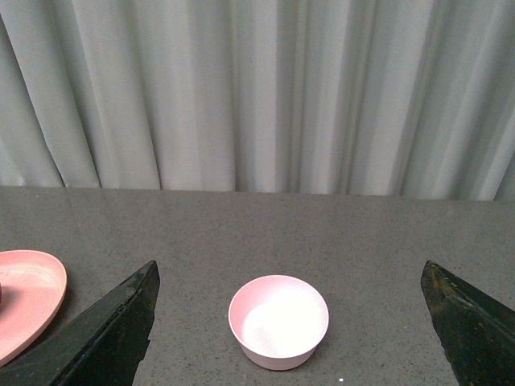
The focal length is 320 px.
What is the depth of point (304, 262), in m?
0.53
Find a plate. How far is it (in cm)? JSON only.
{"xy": [33, 277], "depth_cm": 49.3}
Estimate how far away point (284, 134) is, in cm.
68.4
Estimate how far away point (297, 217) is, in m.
0.65
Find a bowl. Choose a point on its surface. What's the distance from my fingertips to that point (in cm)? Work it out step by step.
Where the fingertips would meet: at (283, 268), depth ≈ 10.0 cm
Bowl: at (278, 313), depth ≈ 43.7 cm
Forward = object depth - fingertip depth = 43.7 - 10.0 = 33.7 cm
Right of the fingertips ≈ 2.0 cm
Down from the fingertips ≈ 13.7 cm
Straight-line distance = sqrt(forward^2 + right^2 + down^2) = sqrt(33.7^2 + 2.0^2 + 13.7^2) = 36.4 cm
